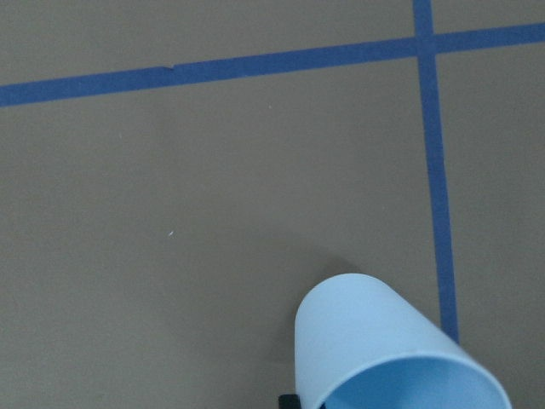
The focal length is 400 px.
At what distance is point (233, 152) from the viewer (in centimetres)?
20.8

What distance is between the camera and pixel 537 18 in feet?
0.707

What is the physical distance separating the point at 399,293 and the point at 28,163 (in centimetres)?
21.0

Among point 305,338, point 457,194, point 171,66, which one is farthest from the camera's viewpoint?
point 457,194

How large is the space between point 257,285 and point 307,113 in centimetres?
9.7

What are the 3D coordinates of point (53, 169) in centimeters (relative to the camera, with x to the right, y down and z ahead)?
(-11.1, -1.9, 20.1)

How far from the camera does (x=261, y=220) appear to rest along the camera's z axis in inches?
8.40

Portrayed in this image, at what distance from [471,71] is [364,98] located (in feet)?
0.203

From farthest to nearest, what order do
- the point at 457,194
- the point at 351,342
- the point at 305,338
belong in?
1. the point at 457,194
2. the point at 305,338
3. the point at 351,342

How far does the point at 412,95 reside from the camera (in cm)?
21.4

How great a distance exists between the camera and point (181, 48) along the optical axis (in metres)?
0.200

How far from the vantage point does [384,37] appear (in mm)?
209

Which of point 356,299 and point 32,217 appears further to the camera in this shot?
point 32,217

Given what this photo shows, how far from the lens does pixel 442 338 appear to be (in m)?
0.156

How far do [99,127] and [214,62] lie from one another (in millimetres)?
67

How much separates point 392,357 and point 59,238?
171mm

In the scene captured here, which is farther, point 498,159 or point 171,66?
point 498,159

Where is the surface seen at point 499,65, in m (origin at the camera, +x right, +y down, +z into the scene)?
(0.125, -0.077, 0.216)

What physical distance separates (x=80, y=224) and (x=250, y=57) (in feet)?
0.405

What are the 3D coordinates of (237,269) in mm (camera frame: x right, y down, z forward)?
(-19, 35, 215)

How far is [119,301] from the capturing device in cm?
21.1

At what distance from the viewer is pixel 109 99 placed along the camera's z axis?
0.199 m

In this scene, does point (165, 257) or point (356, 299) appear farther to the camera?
point (165, 257)
